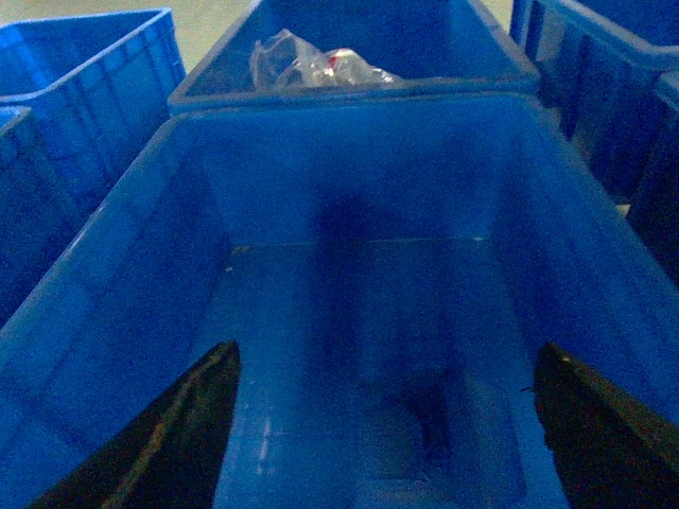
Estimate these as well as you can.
(1) How far off is the spot at (593,393) from whoever took this picture?
1. 4.5 cm
2. 7.9 cm
Solution: 2.
(2) is the spot at (645,77) further away than 18 cm from cam
1. No
2. Yes
Solution: 2.
(3) What's the camera's distance to the spot at (624,70)?
1. 78.1 cm
2. 40.3 cm
Solution: 2.
(4) how far away is the spot at (229,312) from the camera in this shot
1. 10.8 cm
2. 42.4 cm
3. 21.4 cm
4. 5.5 cm
Solution: 2.
(5) How far away does the spot at (14,157) sit from the point where this was shot?
1. 21.9 cm
2. 41.0 cm
3. 76.6 cm
Solution: 2.
